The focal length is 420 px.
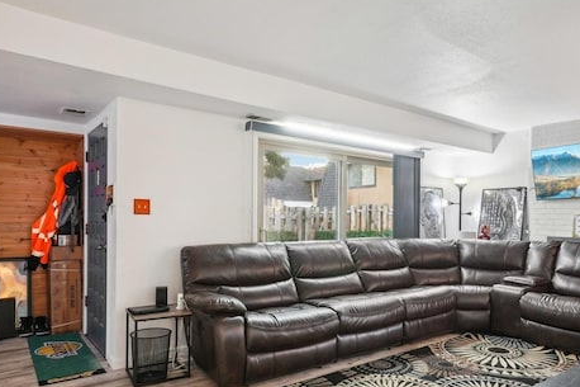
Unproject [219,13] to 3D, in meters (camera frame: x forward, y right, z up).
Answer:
(2.68, -0.42, 1.10)

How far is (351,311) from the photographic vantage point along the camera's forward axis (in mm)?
3579

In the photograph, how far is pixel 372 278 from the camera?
4.49 m

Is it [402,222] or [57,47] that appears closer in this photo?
[57,47]

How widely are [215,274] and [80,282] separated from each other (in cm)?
215

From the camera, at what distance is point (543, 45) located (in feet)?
9.66

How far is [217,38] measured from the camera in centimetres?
307

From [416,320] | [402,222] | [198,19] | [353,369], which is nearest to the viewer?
[198,19]

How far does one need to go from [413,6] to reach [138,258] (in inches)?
114

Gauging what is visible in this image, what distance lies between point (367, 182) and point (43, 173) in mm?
3896

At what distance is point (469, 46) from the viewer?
2.99m

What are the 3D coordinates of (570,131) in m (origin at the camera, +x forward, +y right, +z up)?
(5.10, 3.60, 0.80)

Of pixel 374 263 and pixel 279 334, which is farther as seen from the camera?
pixel 374 263

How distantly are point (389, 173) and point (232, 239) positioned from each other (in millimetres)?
2675

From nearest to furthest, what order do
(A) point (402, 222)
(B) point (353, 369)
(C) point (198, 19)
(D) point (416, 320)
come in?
(C) point (198, 19)
(B) point (353, 369)
(D) point (416, 320)
(A) point (402, 222)

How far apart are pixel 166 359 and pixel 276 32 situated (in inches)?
103

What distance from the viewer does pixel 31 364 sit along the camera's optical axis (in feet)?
12.2

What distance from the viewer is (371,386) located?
3009 mm

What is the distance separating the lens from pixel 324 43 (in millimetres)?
3057

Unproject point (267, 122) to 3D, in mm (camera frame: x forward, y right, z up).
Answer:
(4277, -208, 707)

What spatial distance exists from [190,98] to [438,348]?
10.6ft

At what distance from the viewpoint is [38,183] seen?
5.04 m

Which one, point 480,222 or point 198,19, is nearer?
point 198,19
